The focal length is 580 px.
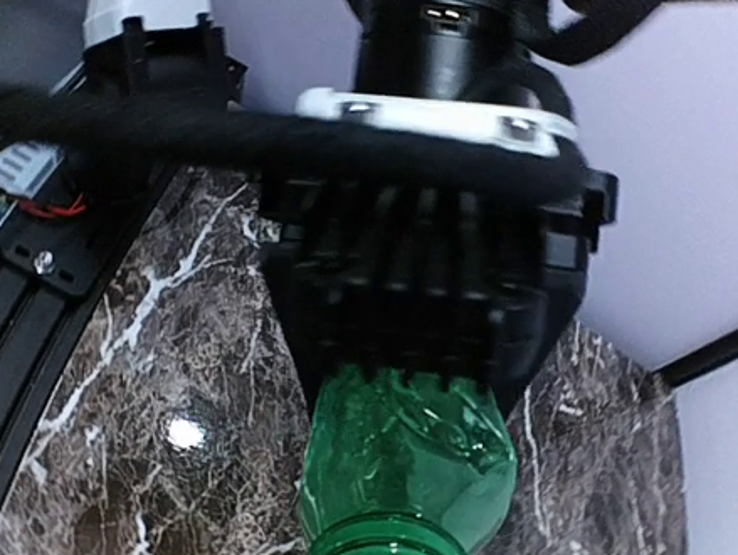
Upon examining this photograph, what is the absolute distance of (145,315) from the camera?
36.8cm

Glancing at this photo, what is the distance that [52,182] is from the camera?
36.4cm

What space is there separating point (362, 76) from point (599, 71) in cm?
40.1

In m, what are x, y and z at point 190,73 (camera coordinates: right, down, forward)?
(-0.100, -0.116, 0.301)

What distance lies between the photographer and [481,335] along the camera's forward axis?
0.069 m

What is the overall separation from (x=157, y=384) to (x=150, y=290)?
68mm

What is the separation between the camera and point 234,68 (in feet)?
1.739

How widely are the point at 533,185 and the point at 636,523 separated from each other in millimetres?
623

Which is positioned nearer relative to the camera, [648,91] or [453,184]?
[453,184]

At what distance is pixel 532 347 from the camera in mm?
72

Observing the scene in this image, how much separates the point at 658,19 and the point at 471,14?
0.388 meters

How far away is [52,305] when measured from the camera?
0.332 m

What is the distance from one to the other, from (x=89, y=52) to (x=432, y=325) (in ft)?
1.010

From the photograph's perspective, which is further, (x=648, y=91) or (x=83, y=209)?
(x=648, y=91)

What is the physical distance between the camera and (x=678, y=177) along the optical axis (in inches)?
21.33

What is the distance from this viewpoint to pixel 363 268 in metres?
0.070

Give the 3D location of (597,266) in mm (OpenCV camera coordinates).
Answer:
(277, -15, 661)

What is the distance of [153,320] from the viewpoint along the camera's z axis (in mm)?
369

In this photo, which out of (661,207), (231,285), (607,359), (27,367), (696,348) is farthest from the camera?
(696,348)

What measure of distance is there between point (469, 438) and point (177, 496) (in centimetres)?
26.3

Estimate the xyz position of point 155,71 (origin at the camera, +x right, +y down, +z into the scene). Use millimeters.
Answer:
(-115, -112, 285)

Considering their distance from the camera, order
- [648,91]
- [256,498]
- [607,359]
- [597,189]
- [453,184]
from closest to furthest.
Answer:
[453,184]
[597,189]
[256,498]
[648,91]
[607,359]

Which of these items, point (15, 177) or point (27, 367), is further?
point (15, 177)
